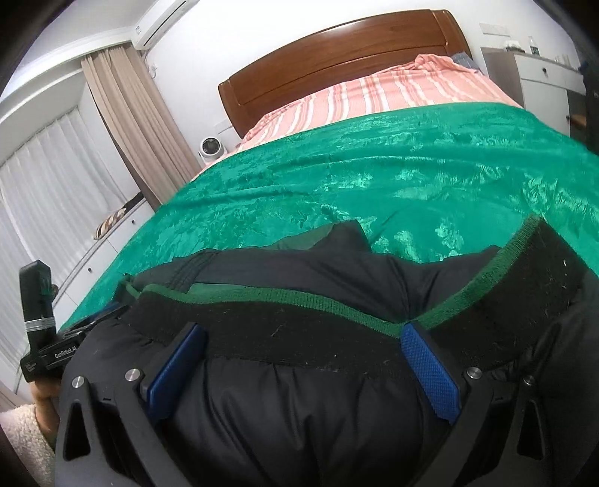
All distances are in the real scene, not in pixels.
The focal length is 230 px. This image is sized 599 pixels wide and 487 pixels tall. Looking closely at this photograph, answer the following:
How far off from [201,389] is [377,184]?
0.963 ft

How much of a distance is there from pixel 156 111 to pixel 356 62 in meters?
1.915

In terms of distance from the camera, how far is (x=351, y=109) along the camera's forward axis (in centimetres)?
86.9

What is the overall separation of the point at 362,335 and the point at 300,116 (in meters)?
1.195

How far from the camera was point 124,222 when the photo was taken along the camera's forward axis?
1583mm

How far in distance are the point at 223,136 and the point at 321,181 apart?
193.0cm

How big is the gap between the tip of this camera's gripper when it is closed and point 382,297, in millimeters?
48

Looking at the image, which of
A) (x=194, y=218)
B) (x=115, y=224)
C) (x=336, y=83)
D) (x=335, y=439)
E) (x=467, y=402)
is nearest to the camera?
(x=467, y=402)

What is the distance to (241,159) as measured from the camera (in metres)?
0.796

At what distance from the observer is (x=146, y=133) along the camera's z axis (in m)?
1.575

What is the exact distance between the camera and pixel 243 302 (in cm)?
12.0

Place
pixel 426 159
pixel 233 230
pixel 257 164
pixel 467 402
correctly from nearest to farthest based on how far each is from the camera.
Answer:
pixel 467 402 → pixel 426 159 → pixel 233 230 → pixel 257 164

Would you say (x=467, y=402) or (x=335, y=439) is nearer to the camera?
(x=467, y=402)

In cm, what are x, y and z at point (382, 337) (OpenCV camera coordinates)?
(3.8, 3.9, 10.3)

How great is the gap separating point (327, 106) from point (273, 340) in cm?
118.4

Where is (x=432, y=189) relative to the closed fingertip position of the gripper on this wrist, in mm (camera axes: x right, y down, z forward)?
(147, -115, 101)

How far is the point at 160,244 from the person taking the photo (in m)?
0.465

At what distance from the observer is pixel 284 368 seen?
0.094 meters

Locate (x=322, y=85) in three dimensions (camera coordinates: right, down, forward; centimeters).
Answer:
(11.4, -109.3, 118.3)

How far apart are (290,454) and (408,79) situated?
4.565 feet

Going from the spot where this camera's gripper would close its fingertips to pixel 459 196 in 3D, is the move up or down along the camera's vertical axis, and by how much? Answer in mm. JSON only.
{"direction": "up", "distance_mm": 101}

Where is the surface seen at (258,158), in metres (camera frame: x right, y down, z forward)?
(-0.151, -0.318, 0.687)

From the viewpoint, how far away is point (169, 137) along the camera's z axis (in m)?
1.795

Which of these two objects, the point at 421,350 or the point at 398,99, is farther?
the point at 398,99

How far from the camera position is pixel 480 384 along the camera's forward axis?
0.157ft

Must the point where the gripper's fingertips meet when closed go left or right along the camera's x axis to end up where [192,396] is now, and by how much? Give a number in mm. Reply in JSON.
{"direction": "left", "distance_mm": 47}

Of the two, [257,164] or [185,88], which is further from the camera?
[185,88]
